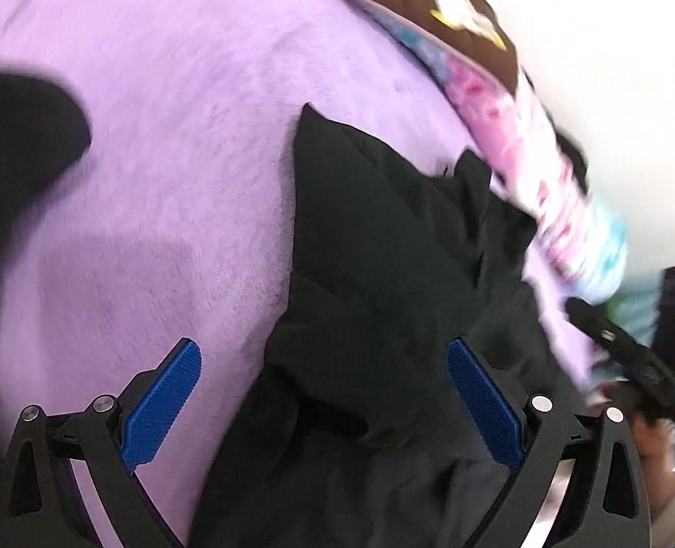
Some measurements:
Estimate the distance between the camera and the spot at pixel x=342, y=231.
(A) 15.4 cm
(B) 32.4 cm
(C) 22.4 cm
(C) 22.4 cm
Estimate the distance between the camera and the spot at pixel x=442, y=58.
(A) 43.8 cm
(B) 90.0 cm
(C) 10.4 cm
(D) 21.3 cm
(A) 43.8 cm
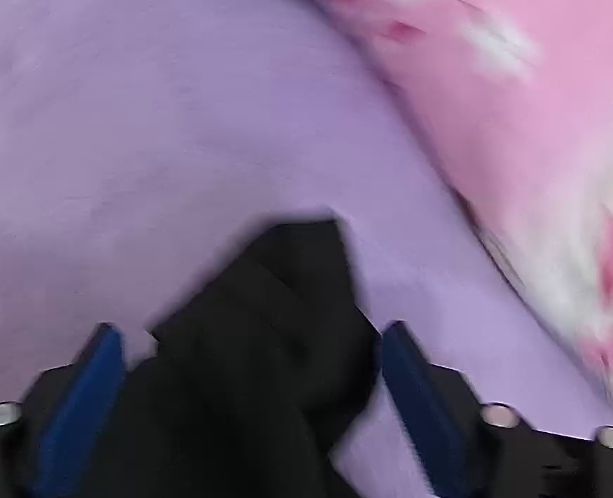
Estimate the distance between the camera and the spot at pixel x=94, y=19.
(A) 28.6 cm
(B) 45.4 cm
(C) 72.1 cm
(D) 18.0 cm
(A) 28.6 cm
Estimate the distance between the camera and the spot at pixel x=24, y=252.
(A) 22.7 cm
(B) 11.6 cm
(A) 22.7 cm
